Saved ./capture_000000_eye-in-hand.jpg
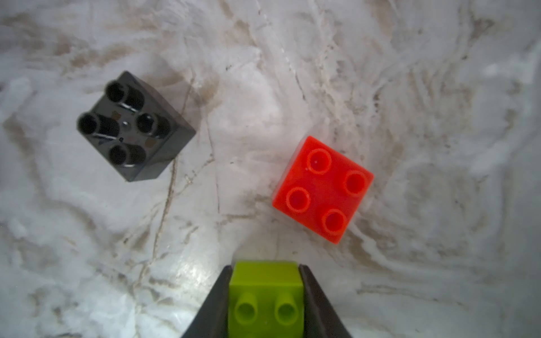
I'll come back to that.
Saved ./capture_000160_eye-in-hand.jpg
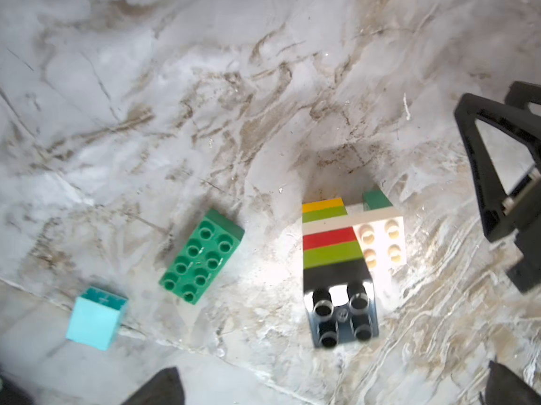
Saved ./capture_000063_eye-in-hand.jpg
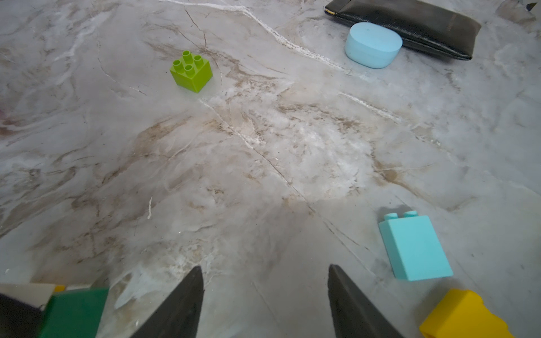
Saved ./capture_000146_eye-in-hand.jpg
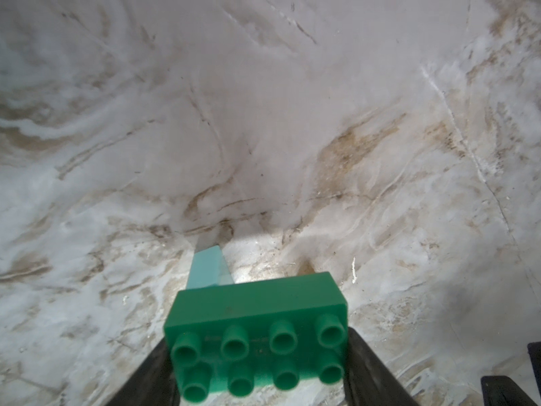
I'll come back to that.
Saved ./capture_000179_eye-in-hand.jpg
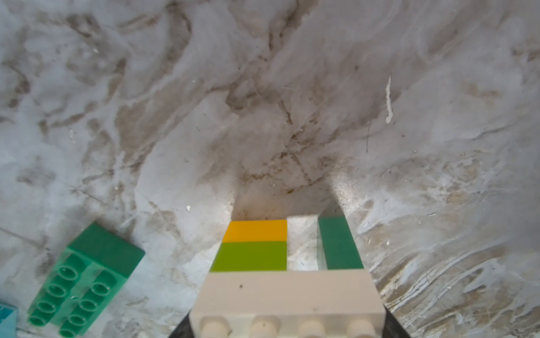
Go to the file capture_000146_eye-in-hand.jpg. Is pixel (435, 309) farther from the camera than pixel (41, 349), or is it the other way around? Pixel (435, 309).
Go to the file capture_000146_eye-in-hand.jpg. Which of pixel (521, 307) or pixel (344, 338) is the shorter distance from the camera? Pixel (344, 338).
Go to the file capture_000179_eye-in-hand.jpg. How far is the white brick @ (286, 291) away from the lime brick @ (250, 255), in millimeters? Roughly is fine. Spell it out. Twenty-six millimetres.
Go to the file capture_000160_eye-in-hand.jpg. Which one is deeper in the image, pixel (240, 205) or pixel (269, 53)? Pixel (240, 205).
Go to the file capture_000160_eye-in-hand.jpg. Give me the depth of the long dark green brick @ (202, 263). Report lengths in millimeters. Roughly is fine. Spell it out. Two hundred fifty-one millimetres.
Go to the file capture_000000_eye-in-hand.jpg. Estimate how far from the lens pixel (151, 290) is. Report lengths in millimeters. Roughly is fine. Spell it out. Ninety-nine millimetres.
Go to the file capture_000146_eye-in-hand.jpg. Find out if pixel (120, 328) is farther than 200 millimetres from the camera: No.
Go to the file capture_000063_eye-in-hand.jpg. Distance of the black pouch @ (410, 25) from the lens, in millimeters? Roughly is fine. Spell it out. Two hundred twenty-one millimetres.
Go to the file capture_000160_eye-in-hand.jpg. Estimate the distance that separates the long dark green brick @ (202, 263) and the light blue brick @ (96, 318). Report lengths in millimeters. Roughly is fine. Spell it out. Ninety-six millimetres.
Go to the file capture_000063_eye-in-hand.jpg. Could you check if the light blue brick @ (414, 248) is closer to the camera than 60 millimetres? No.
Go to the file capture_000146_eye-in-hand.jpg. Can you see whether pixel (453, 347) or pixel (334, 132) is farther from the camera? Pixel (453, 347).
